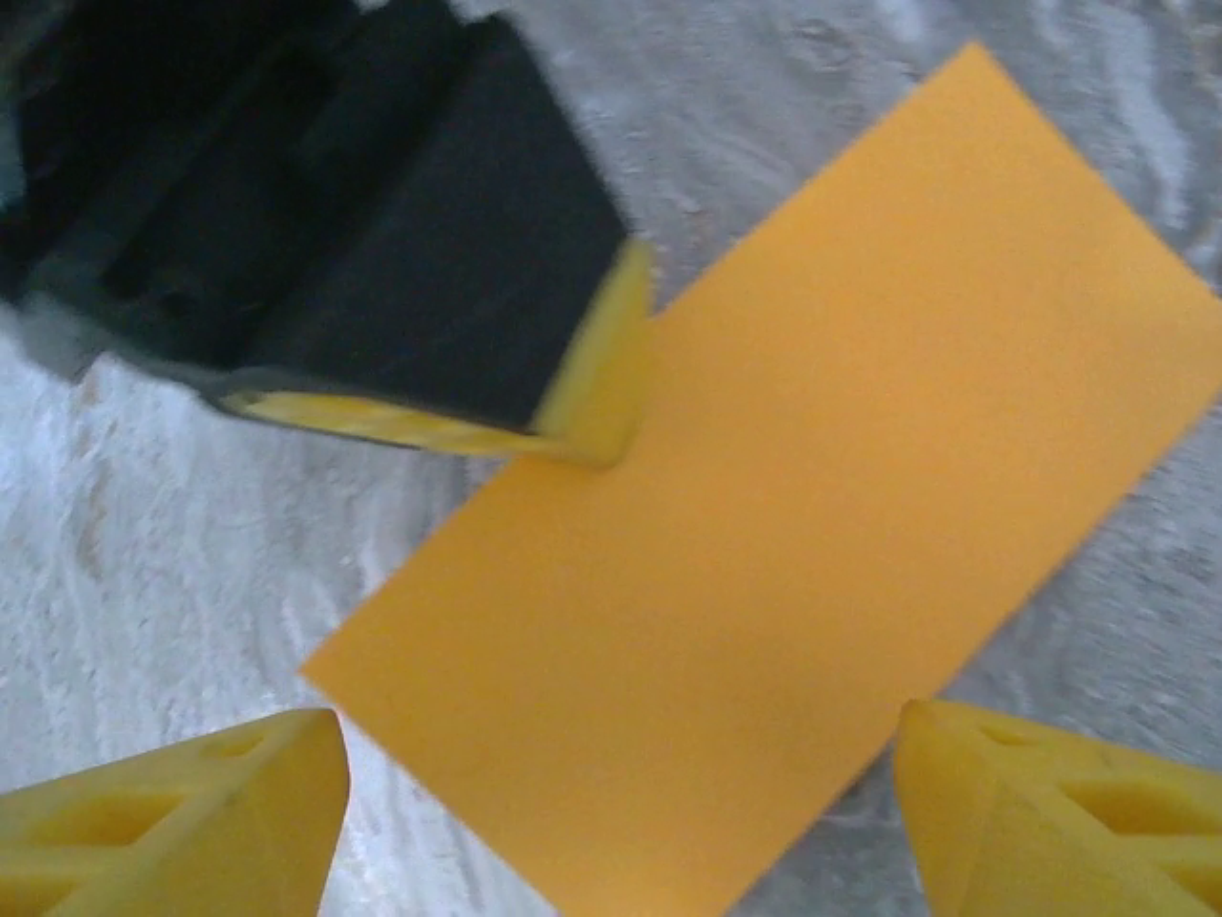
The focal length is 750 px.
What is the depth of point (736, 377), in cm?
14.9
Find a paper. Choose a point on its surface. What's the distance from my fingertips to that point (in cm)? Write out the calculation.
Where the fingertips would meet: pixel (621, 741), depth ≈ 9.3 cm
Paper: pixel (638, 667), depth ≈ 13.1 cm
Forward = object depth - fingertip depth = 13.1 - 9.3 = 3.8 cm
Right of the fingertips ≈ 0.3 cm
Down from the fingertips ≈ 0.1 cm
Straight-line distance = √(forward² + right² + down²) = √(3.8² + 0.3² + 0.1²) = 3.8 cm
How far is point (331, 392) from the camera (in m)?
0.088
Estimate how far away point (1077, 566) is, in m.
0.166
